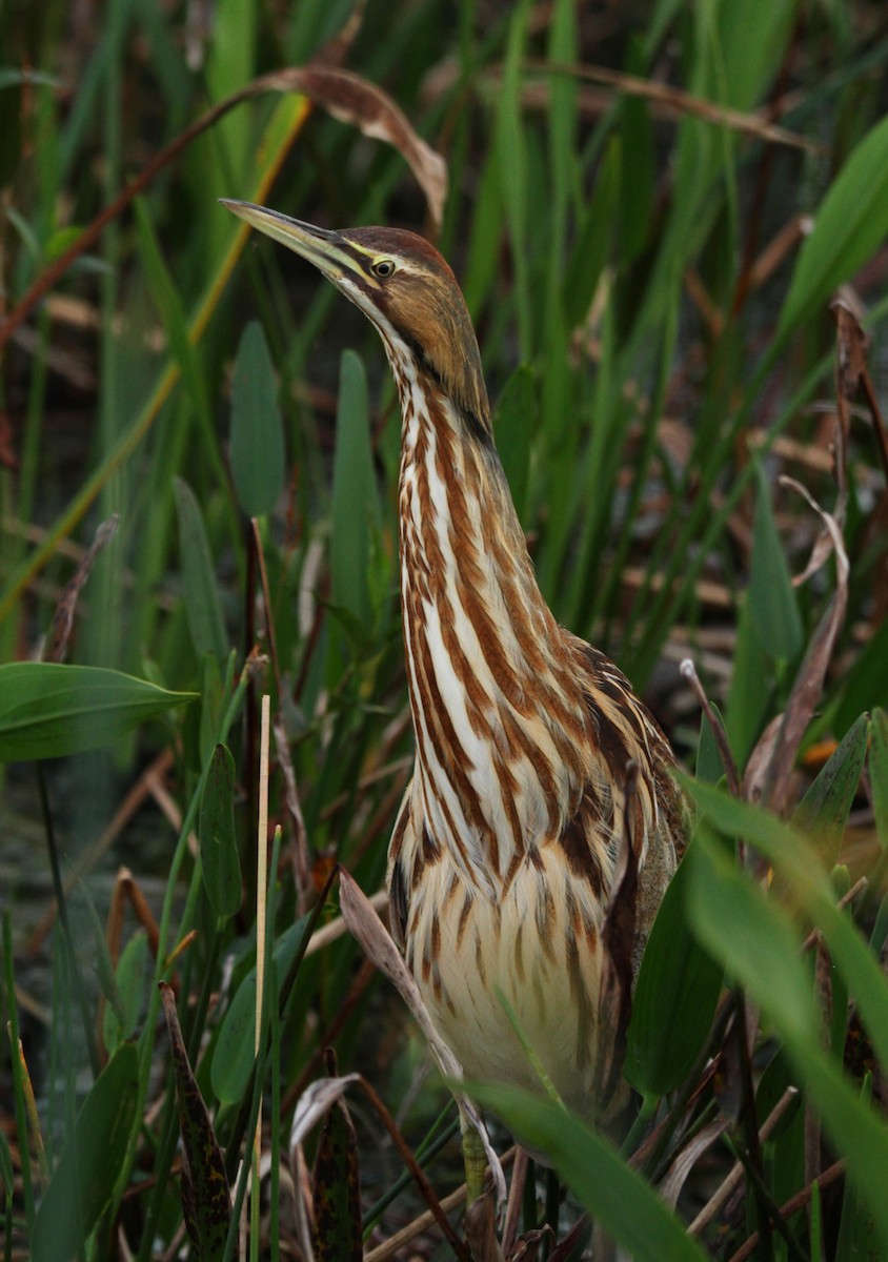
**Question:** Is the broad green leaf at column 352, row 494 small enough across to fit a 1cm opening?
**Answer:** Nope

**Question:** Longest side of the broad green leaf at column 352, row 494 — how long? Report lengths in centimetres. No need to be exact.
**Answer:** About 15cm, I think.

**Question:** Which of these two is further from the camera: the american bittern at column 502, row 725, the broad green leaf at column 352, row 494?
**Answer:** The broad green leaf.

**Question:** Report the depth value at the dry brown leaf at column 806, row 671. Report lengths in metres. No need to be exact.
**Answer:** About 1.23m.

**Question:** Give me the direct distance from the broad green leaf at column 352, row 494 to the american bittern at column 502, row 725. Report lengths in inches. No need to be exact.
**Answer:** They're about 11in apart.

